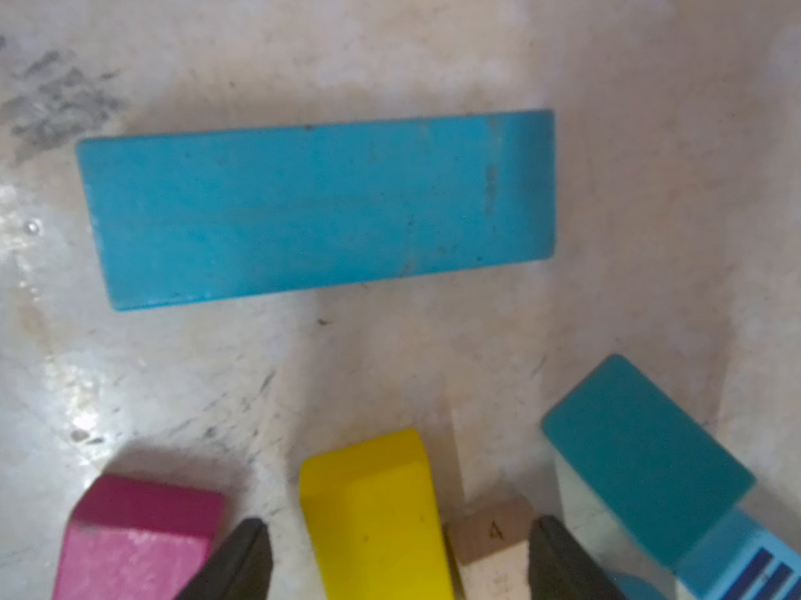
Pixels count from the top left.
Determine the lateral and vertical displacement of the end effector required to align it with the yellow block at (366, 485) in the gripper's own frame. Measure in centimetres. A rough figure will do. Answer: left 1 and up 1
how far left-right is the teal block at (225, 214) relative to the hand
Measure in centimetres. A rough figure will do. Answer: left 3
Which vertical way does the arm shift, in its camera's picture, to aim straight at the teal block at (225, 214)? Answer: up
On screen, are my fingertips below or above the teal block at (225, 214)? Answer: below
